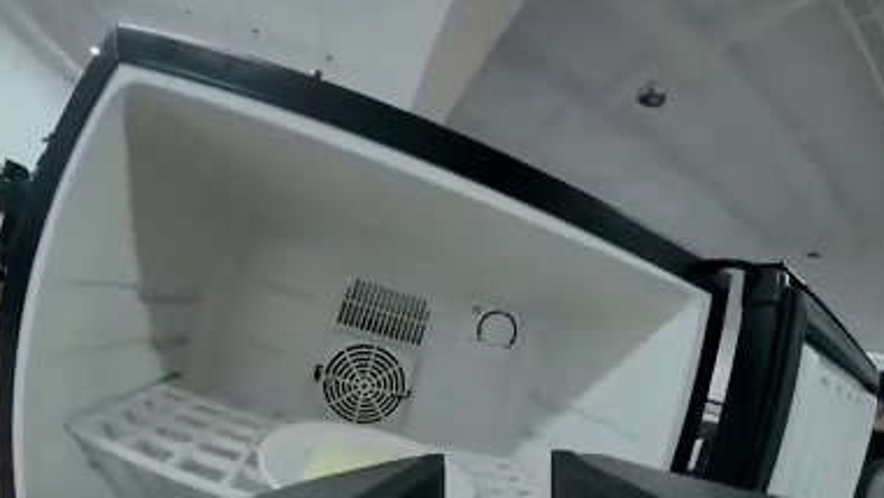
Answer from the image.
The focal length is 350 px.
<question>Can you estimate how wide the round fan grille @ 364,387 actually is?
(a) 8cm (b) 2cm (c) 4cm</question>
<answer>(a) 8cm</answer>
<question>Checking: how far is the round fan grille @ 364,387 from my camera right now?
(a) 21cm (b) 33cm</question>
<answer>(b) 33cm</answer>
